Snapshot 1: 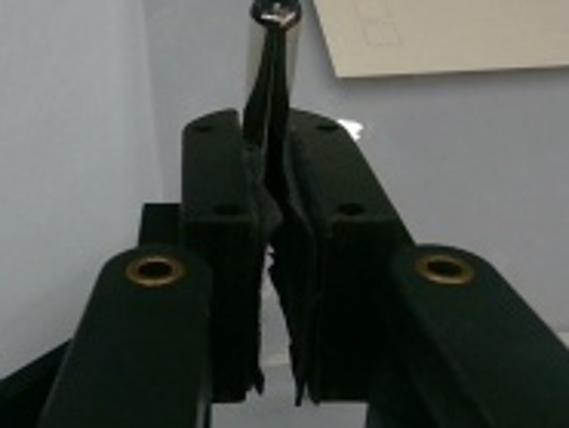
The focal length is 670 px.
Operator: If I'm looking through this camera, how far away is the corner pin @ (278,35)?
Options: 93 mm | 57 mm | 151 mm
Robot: 93 mm
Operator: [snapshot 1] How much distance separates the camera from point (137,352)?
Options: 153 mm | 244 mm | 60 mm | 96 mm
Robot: 60 mm
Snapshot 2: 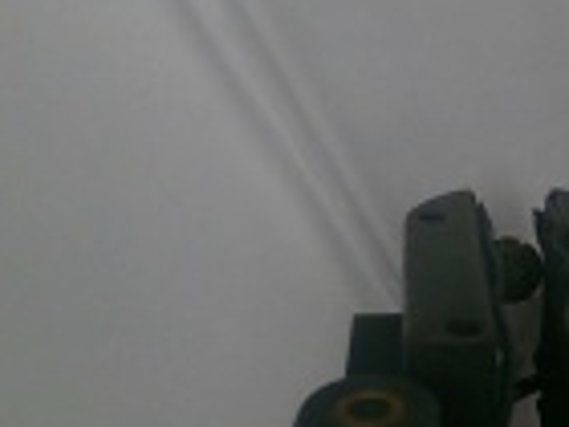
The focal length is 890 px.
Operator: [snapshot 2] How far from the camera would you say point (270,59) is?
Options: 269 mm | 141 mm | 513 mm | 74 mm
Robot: 141 mm
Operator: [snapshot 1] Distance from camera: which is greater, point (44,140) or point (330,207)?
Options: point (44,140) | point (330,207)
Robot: point (44,140)
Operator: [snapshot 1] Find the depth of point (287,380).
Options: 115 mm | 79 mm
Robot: 115 mm
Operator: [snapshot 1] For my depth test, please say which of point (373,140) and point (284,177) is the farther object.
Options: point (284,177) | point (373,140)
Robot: point (373,140)
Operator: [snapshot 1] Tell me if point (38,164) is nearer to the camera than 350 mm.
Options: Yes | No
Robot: Yes
